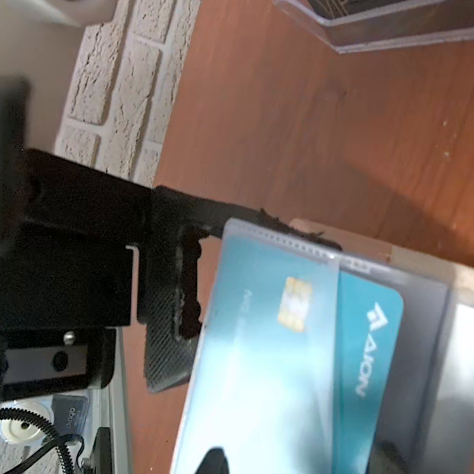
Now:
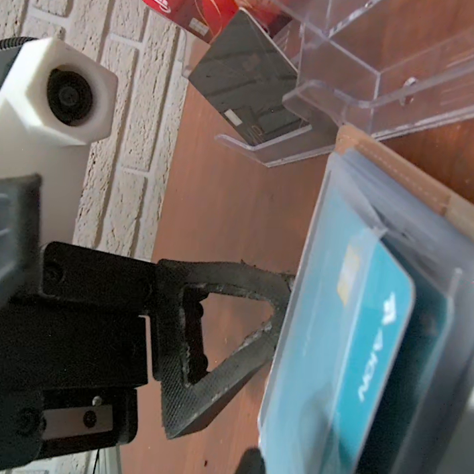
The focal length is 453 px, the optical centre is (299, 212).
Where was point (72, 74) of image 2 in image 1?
moved
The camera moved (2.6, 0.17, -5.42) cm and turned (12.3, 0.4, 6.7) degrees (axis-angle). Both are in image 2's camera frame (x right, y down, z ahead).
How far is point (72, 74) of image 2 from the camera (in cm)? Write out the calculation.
Same point in image 1: it moved, so can't triangulate
Depth by eye ≈ 17.6 cm
